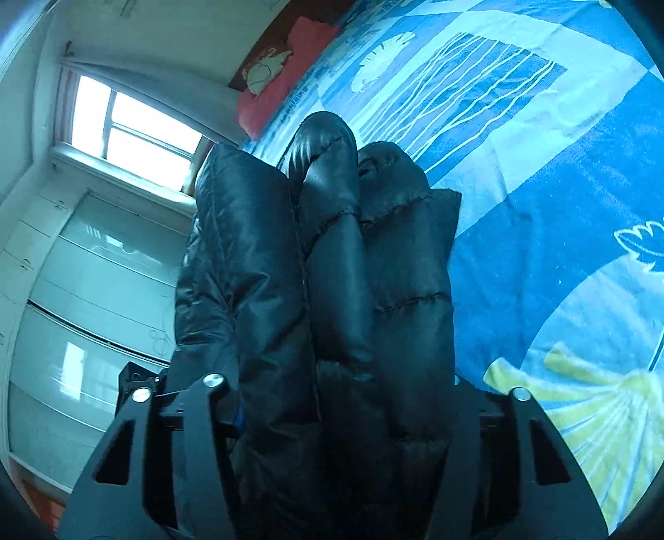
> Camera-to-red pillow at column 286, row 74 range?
40.2in
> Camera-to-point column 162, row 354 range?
67.8in
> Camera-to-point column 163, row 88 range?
45.4in
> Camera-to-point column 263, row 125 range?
46.7in
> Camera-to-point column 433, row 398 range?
2.7in
